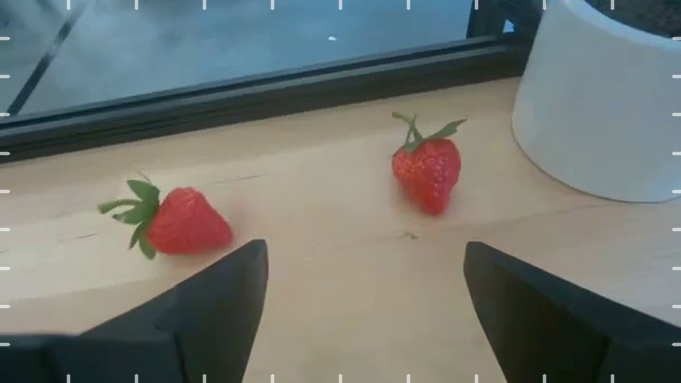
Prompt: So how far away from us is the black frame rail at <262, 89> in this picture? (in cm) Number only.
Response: 22.4

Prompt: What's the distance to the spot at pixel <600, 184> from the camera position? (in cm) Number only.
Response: 16.6

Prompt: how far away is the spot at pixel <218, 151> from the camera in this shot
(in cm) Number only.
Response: 22.0

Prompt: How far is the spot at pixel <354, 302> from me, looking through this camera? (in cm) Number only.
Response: 15.6

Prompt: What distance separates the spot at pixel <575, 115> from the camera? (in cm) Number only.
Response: 14.8

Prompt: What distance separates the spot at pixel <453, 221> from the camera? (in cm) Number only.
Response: 17.4

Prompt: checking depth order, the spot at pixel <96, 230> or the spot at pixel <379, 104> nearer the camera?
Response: spot at pixel <96, 230>

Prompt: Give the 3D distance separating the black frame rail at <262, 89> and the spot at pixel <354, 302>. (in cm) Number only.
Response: 14.0

